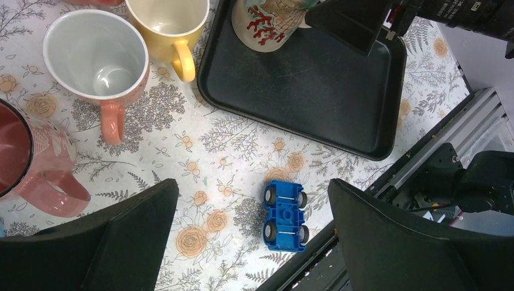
[request] If two balls were rolled at equal speed straight from the camera, one to the pink mug at (x=38, y=151) and one to the coral-print mug at (x=267, y=19), which object would be hit first, the pink mug at (x=38, y=151) or the coral-print mug at (x=267, y=19)?
[reply] the pink mug
[request] After swapping the positions of the pink mug at (x=38, y=151) and the coral-print mug at (x=267, y=19) in an editor, which side of the pink mug at (x=38, y=151) is the coral-print mug at (x=267, y=19) on, left or right?
[reply] left
[request] Pick the item nearer the photo's left edge: the pink mug at (x=38, y=151) or the coral-print mug at (x=267, y=19)?
[reply] the pink mug
